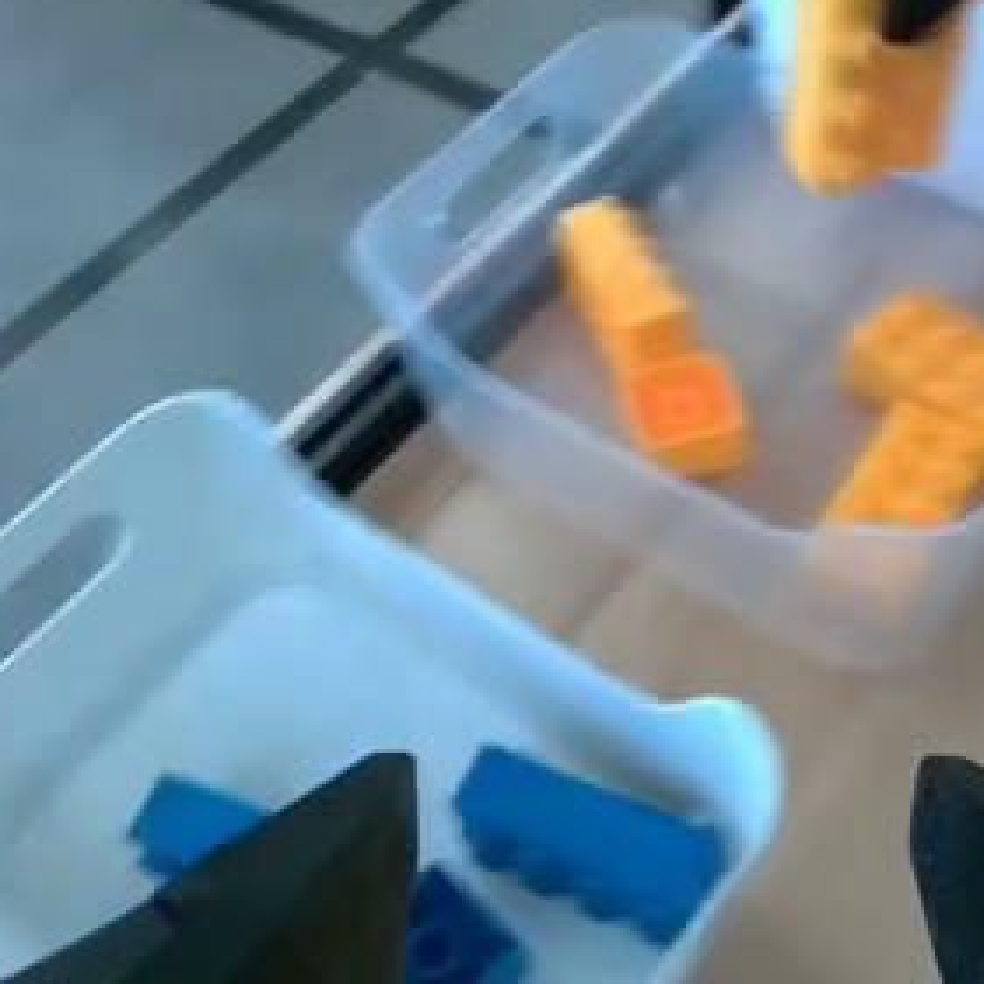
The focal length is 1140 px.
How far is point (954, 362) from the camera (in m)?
0.34
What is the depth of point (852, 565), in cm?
28.8
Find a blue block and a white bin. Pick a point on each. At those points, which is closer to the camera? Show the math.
Blue block: at (579, 838), depth: about 26.7 cm
White bin: at (190, 625), depth: about 34.0 cm
Depths: 26.7 < 34.0
Closer to the camera: blue block
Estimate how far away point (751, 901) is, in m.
0.29
